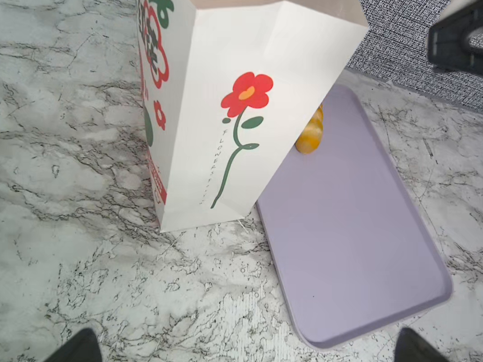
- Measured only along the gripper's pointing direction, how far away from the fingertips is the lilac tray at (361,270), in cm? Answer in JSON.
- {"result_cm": 25.0}
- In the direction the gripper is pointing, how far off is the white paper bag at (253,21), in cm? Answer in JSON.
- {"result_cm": 11.3}
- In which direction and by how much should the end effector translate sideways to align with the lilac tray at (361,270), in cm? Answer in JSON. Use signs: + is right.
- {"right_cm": 16.3}
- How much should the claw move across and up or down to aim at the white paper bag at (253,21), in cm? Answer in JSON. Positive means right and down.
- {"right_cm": 0.7, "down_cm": -8.3}
